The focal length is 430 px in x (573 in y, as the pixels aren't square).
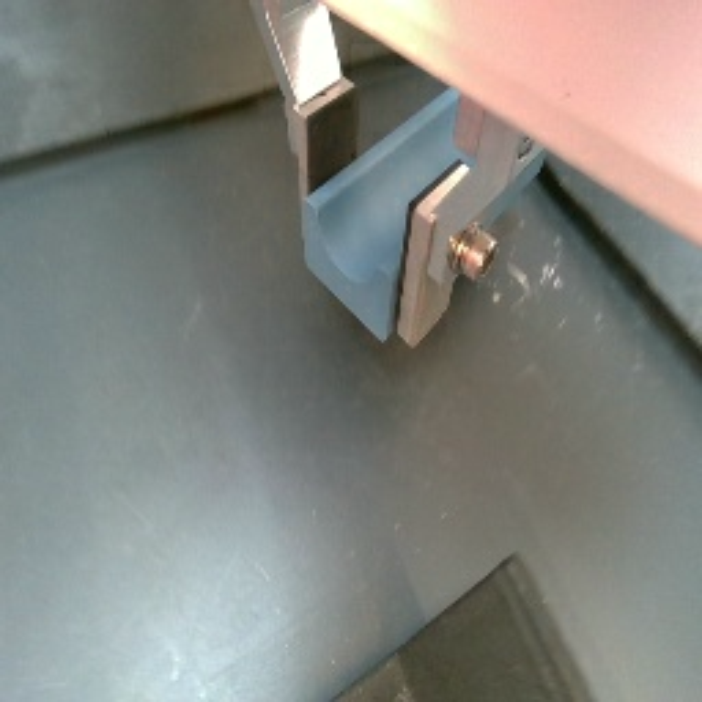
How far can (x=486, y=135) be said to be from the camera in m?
0.10

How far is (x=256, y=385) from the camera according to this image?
160mm

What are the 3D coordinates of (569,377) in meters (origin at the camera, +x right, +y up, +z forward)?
(0.090, -0.007, 0.169)

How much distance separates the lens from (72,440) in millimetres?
147

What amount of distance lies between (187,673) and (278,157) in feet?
0.56

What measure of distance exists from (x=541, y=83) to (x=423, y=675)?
0.352 ft

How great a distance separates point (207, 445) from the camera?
149 millimetres

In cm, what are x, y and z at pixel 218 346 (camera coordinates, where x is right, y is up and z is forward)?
(-4.8, 0.2, 16.6)

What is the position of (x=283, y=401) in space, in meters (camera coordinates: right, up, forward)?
(-0.022, -0.013, 0.158)

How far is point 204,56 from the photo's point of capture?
0.21m

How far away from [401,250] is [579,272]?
115 mm

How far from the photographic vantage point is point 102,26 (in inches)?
7.74

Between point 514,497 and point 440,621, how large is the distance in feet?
0.17

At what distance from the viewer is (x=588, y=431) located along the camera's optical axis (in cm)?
16.0

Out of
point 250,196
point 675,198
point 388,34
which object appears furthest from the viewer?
point 250,196

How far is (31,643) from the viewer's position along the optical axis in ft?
0.40

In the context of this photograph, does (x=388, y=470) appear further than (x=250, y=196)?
No

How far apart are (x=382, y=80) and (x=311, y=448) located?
17.8cm

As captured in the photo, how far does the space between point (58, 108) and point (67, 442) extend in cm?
12.5

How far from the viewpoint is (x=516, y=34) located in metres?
0.06

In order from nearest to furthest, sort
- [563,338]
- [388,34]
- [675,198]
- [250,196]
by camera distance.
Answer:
[675,198], [388,34], [563,338], [250,196]

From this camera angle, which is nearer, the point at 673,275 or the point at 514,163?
the point at 514,163

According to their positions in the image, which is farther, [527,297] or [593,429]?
[527,297]
